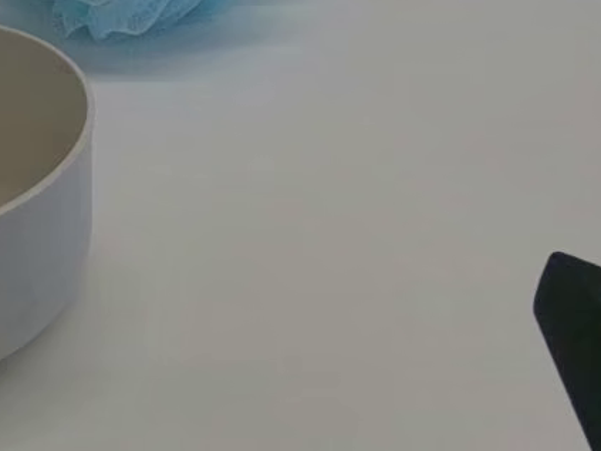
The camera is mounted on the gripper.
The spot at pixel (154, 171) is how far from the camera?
The spot at pixel (154, 171) sits about 33.0 cm away.
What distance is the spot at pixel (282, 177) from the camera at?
Roughly 33.3 cm from the viewpoint.
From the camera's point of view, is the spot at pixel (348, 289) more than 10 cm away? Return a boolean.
True
